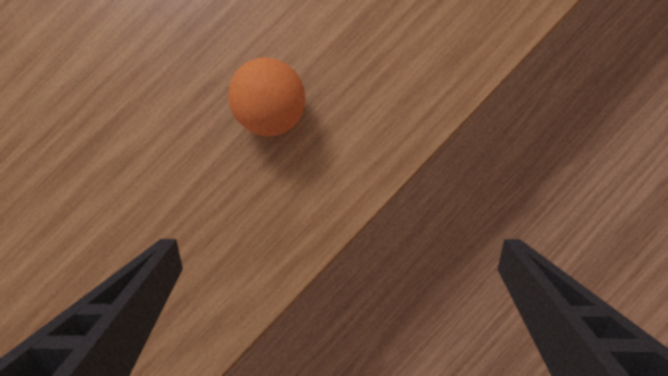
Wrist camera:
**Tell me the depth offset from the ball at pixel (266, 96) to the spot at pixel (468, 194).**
My estimate is 12 inches.

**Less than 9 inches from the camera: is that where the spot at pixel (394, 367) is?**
No.

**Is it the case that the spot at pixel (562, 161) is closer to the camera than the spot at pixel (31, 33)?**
No.

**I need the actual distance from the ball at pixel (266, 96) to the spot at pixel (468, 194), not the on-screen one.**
15 inches or so.

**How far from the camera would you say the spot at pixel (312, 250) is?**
Around 9 inches.

